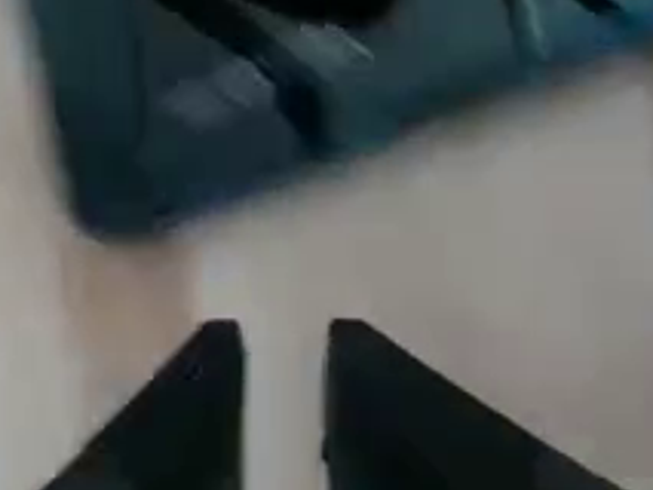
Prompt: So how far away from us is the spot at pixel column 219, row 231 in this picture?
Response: Around 0.156 metres.

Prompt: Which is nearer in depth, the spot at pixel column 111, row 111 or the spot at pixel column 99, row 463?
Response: The nearer one is the spot at pixel column 99, row 463.

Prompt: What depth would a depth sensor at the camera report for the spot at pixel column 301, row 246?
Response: Estimated at 0.150 metres.

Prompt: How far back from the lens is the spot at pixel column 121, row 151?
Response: Maybe 0.161 metres.

